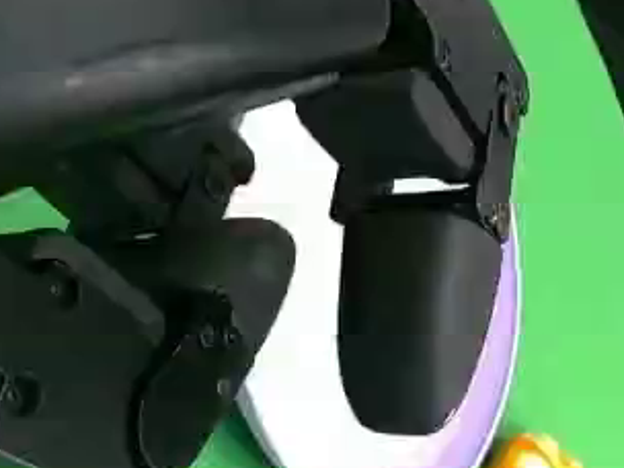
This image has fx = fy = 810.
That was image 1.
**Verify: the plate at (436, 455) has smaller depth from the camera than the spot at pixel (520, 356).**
yes

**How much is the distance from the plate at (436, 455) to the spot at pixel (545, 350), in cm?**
roughly 14.1 centimetres

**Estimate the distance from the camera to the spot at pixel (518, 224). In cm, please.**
roughly 44.7 centimetres

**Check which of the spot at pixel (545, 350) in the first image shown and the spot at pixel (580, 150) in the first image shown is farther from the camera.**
the spot at pixel (580, 150) in the first image shown

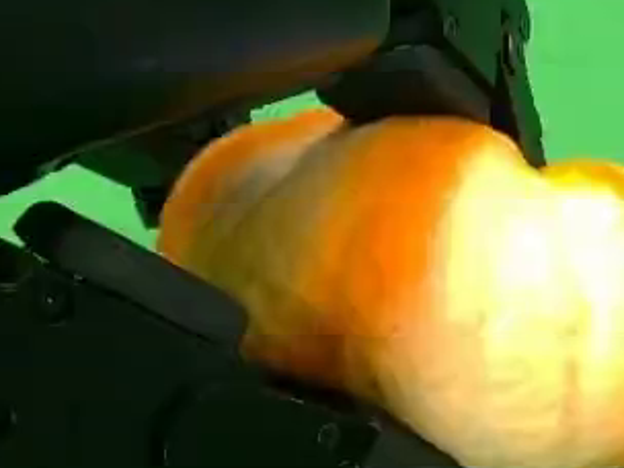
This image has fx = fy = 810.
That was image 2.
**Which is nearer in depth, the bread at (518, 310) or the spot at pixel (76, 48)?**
the spot at pixel (76, 48)

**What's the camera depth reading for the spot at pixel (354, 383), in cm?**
roughly 11.5 centimetres

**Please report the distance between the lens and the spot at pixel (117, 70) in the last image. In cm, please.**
roughly 6.8 centimetres

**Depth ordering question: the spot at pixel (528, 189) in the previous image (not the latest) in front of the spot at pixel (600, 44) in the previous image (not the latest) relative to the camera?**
yes

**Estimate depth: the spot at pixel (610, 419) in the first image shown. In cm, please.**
roughly 53.0 centimetres

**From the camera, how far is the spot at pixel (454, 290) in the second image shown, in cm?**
roughly 10.9 centimetres

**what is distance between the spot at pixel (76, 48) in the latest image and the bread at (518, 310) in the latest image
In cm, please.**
roughly 6.8 centimetres

